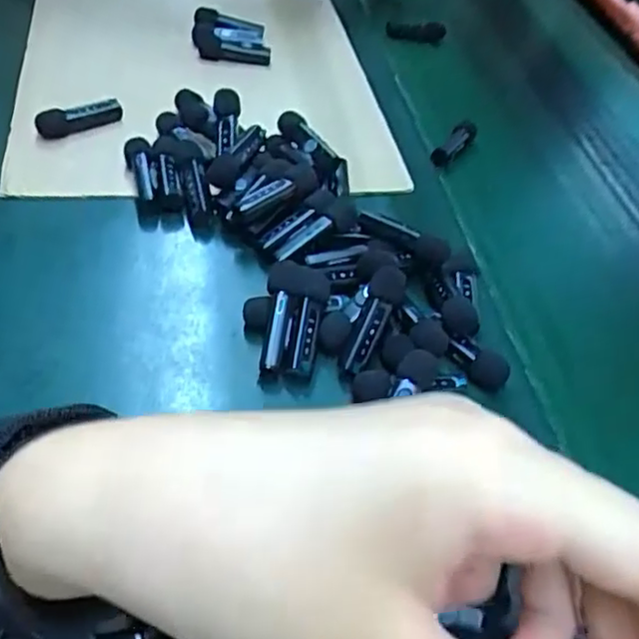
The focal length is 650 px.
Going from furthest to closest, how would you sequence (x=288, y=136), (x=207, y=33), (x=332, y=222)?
(x=207, y=33), (x=288, y=136), (x=332, y=222)

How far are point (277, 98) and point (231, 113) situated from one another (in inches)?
5.93

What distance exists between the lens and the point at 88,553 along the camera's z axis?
0.382 ft

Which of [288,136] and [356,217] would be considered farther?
[288,136]

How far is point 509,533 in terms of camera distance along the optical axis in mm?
112

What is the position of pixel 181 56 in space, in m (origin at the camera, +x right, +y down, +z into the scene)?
(-0.133, -0.254, 0.629)

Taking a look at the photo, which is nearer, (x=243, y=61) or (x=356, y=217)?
(x=356, y=217)

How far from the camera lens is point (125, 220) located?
0.455m

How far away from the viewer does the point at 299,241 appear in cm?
42.8

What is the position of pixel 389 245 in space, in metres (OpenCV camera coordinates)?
(0.047, -0.050, 0.434)

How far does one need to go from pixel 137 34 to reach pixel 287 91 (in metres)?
0.168

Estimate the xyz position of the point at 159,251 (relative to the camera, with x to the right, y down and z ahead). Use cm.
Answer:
(-11.1, -4.7, 45.1)

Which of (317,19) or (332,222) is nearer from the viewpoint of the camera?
(332,222)

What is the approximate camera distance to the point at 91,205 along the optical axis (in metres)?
0.454

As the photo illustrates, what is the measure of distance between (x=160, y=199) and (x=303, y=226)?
102 mm

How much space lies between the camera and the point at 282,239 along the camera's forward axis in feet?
1.412

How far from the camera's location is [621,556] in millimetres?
114

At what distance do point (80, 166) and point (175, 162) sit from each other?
0.072 metres

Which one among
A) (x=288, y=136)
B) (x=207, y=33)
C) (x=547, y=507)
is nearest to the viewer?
(x=547, y=507)

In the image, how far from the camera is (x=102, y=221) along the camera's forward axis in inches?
17.94

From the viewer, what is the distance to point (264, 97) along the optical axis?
621mm

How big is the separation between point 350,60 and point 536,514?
551mm

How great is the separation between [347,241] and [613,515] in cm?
33.4
